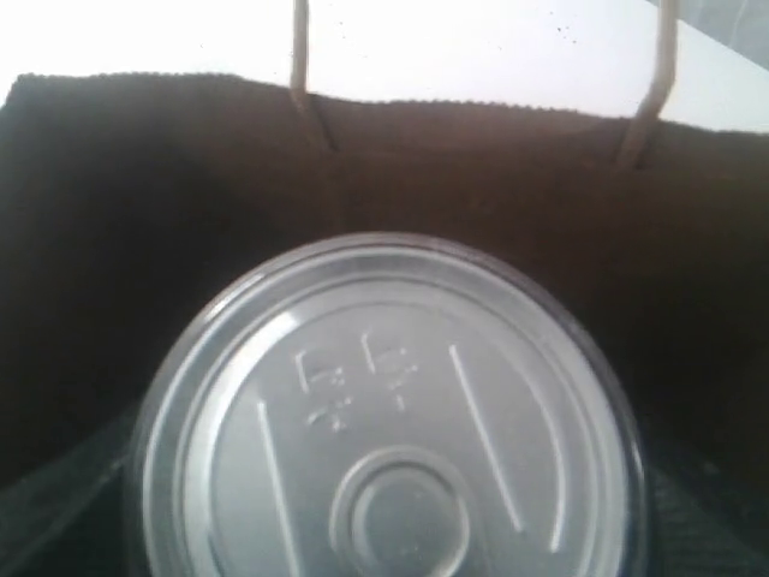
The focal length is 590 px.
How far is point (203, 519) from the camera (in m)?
0.080
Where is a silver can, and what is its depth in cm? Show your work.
Location: (389, 422)
Opposite edges: (142, 405), (629, 405)
Size in the image = 629 - 142 = 487 px
Actual size ≈ 6.9 cm
Depth = focal length · actual size / size in the image = 590 · 6.9 / 487 = 8.4 cm
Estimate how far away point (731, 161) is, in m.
0.127
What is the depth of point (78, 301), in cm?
16.0
